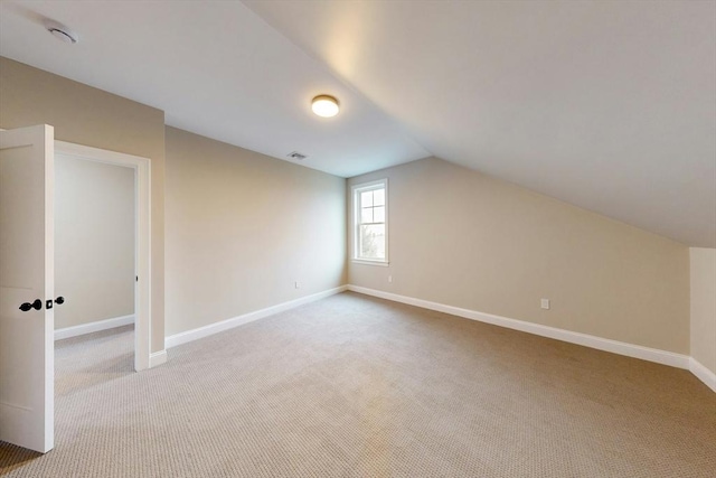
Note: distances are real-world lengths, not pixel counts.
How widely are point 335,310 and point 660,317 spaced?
3.73 m

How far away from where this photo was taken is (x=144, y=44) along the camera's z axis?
5.41ft

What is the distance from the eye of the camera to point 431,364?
2469 millimetres

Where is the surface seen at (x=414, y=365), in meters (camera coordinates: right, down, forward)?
(0.55, 1.23, 2.45)

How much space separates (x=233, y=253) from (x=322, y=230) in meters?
1.76

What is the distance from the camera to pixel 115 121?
7.37ft

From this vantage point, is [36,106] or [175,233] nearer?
[36,106]

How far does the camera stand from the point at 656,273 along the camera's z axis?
97.7 inches

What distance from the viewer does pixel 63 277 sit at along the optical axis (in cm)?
323

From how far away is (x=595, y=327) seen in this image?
277 centimetres

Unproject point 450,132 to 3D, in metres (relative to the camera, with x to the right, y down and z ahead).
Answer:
(0.82, -0.95, 2.23)

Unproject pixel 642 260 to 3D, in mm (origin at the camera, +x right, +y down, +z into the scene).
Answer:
(2879, 215, 2539)

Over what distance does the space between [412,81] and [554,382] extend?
8.72 feet

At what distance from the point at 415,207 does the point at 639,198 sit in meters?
2.75

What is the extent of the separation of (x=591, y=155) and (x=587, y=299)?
218cm

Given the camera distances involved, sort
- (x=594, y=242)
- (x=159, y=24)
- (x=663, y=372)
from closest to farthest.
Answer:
(x=159, y=24)
(x=663, y=372)
(x=594, y=242)

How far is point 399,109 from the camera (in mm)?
2146

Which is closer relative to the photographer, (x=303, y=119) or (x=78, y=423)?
(x=78, y=423)

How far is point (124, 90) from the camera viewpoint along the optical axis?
2168 mm

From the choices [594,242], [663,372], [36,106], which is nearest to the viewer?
[36,106]

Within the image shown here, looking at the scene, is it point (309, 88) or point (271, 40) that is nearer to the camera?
point (271, 40)

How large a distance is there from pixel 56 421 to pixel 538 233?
15.6ft

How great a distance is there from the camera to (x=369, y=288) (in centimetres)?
502
